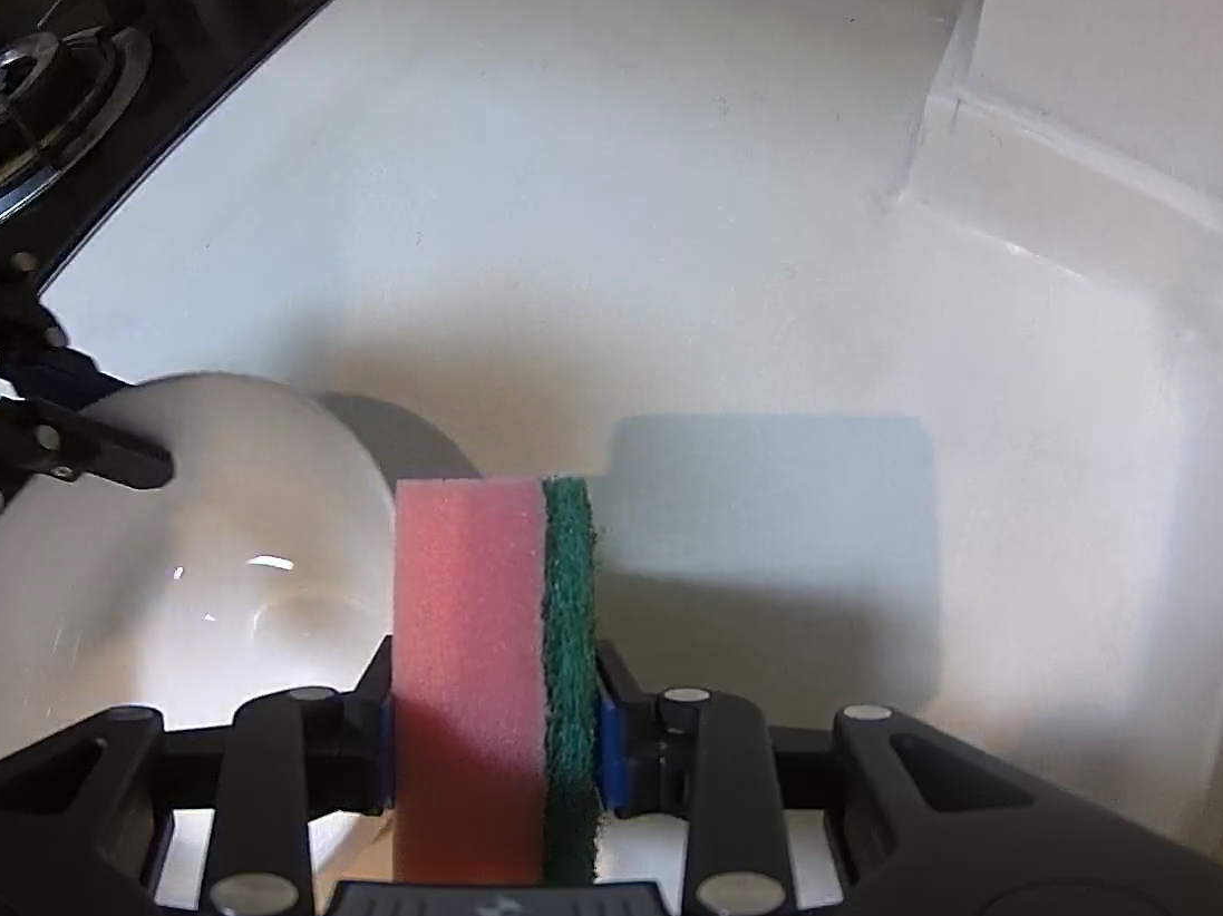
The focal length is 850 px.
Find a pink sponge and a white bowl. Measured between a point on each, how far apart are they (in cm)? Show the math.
Pink sponge: at (468, 685), depth ≈ 11.3 cm
White bowl: at (227, 585), depth ≈ 23.2 cm
Difference across the image ≈ 7.4 cm
Depth difference = 23.2 − 11.3 = 11.9 cm
Distance = √(difference across the image² + depth difference²) = √(7.4² + 11.9²) = 14.0 cm
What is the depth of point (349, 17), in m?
0.42
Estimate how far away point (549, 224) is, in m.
0.32
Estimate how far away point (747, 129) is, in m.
0.32
